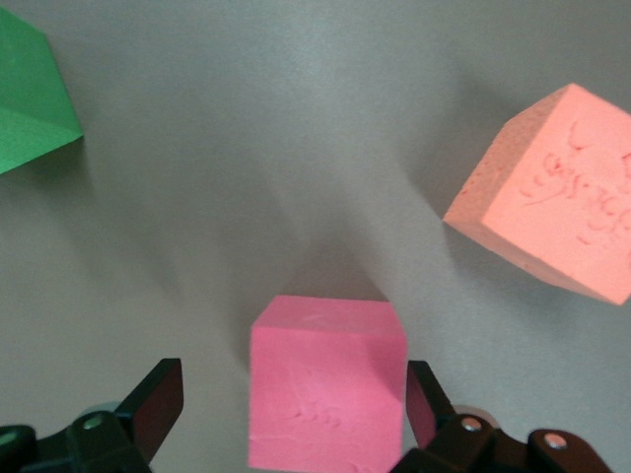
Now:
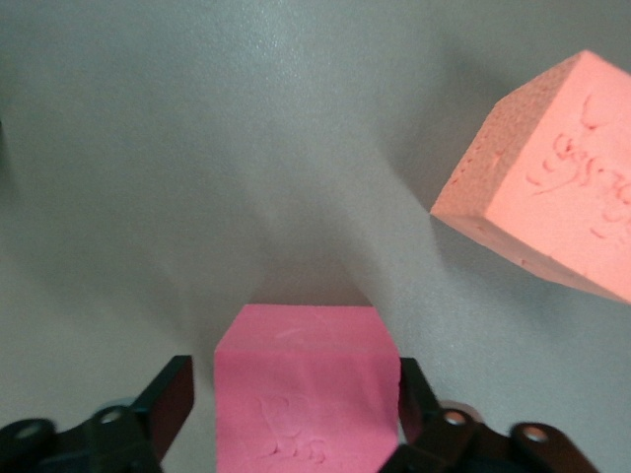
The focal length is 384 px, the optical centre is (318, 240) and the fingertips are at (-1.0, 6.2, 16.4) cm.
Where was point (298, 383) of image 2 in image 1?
[320, 358]
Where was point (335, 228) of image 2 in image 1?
[357, 231]
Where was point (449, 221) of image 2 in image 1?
[458, 227]
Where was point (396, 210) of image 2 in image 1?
[412, 217]
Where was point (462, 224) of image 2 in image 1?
[469, 230]
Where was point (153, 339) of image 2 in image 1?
[197, 321]
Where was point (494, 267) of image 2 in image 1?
[501, 271]
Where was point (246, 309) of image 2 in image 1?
[278, 299]
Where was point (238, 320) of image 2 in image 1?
[270, 307]
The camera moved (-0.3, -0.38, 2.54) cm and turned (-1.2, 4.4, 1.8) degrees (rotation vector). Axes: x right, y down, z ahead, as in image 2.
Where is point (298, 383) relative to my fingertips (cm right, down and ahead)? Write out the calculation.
Same point in image 1: (320, 358)
Lens distortion: small
Corrected for the turn = (320, 358) rotated by (1.2, -4.4, -1.8) degrees = (294, 350)
Disparity in y = 350 - 383 = -33 px
Pixels from centre = 350 - 240 = 110 px
Depth = (focal length * move down - pixels from centre * move ahead) / disparity = (384 * (-0.38) - 110 * 2.54) / (-33) = (-145.92 - 279.4) / (-33) = -425.32 / (-33) = 12.9 cm
Right of the camera = (x - centre x) * depth / focal length = (298 - 318) * 12.9 / 384 = -0.7 cm
Down from the camera = (y - centre y) * depth / focal length = (383 - 240) * 12.9 / 384 = 4.8 cm
Offset = (right, down, depth) - fingertips = (-0.7, 4.8, 12.9) - (-1.0, 6.2, 16.4) = (0.3, -1.4, -3.5) cm
If I closed now, would that point be between the fingertips? maybe
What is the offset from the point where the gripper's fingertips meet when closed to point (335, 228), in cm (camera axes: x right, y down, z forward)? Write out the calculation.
Same point in image 1: (357, 231)
Lens distortion: small
Corrected for the turn = (357, 231) rotated by (1.2, -4.4, -1.8) degrees = (327, 222)
Disparity in x = 327 - 335 = -8 px, too small to triangulate
Depth by eye ≈ 17.8 cm
Right of the camera = (x - centre x) * depth / focal length = (335 - 318) * 17.8 / 384 = 0.8 cm
Down from the camera = (y - centre y) * depth / focal length = (228 - 240) * 17.8 / 384 = -0.6 cm
Offset = (right, down, depth) - fingertips = (0.8, -0.6, 17.8) - (-1.0, 6.2, 16.4) = (1.8, -6.8, 1.4) cm
If I closed now, would that point be between the fingertips? no
